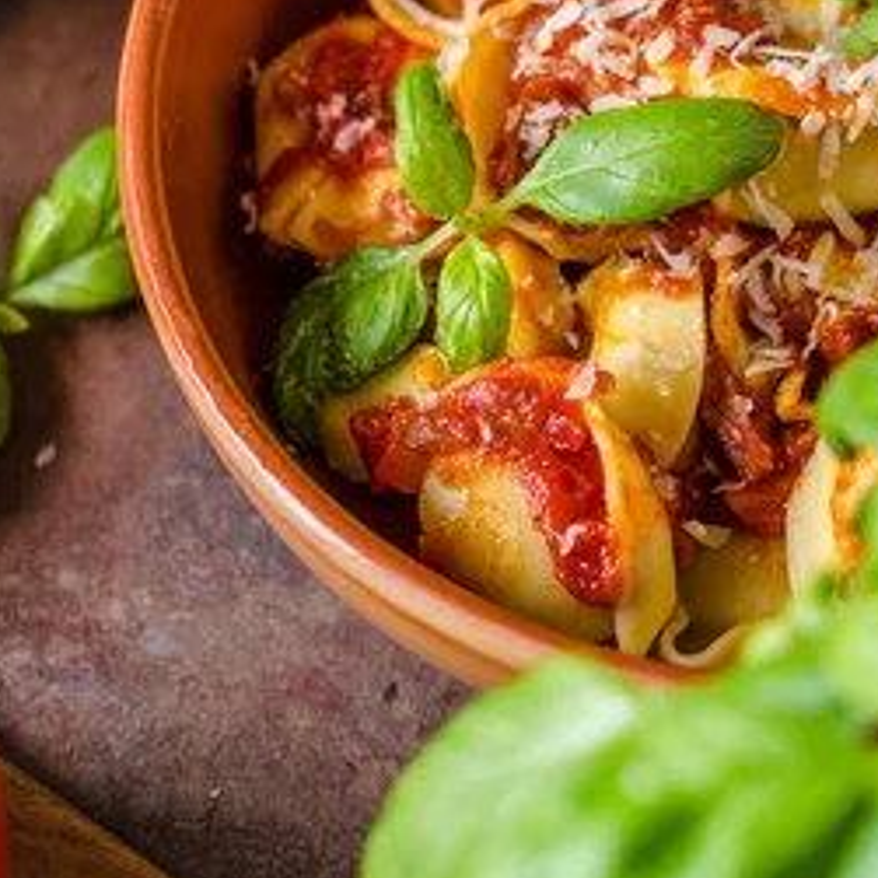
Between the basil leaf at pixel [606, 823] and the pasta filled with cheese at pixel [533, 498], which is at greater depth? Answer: the pasta filled with cheese
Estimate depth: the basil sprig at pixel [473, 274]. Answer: ~495mm
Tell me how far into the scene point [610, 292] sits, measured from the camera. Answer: ~512mm
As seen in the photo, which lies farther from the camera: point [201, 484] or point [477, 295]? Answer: point [201, 484]
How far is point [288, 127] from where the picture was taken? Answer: ~545mm
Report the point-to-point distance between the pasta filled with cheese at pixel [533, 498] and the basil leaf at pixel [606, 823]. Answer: ~123mm
